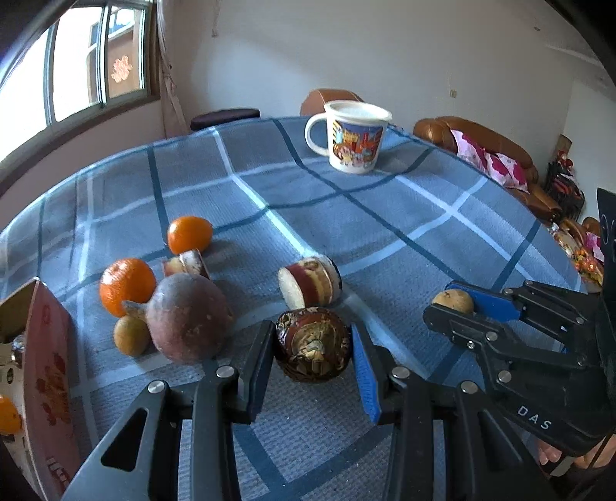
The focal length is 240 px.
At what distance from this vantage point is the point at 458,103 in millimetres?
1840

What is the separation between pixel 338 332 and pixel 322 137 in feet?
1.12

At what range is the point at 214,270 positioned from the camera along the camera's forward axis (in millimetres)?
178

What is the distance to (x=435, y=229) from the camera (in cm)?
24.2

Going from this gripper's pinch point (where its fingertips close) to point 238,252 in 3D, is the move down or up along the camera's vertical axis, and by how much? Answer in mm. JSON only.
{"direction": "up", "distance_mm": 46}

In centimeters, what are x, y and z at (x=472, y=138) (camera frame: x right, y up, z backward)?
(172.2, 134.8, -180.0)

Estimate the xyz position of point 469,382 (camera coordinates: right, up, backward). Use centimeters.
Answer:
(5.8, -4.3, -6.4)

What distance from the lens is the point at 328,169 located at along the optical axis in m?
0.34

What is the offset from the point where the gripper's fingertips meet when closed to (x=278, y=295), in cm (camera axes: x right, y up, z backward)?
(-2.2, 1.4, -3.6)

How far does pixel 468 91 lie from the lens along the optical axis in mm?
1702

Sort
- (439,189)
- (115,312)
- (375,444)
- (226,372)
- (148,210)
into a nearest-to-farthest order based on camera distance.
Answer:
(226,372)
(375,444)
(115,312)
(148,210)
(439,189)

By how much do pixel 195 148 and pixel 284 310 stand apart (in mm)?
277

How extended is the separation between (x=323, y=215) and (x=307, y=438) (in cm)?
20.2

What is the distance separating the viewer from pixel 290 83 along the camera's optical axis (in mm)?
1797

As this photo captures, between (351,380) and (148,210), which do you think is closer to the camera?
(351,380)

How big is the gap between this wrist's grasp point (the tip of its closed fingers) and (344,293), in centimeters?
4.6

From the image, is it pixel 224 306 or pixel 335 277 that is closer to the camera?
pixel 224 306

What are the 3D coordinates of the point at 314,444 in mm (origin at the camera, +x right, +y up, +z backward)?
(2, -93, -98)

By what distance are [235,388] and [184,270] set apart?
9.3cm

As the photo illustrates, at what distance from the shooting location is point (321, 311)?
0.381 ft

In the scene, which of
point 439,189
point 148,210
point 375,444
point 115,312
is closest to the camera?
point 375,444

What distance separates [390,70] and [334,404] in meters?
2.68

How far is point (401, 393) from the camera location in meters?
0.07

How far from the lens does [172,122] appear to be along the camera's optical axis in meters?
1.67

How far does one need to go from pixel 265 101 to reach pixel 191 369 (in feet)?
8.21

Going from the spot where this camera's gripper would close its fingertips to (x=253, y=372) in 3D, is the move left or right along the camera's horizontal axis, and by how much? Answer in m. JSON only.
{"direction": "left", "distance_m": 0.021}

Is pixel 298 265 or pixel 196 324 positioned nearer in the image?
pixel 196 324
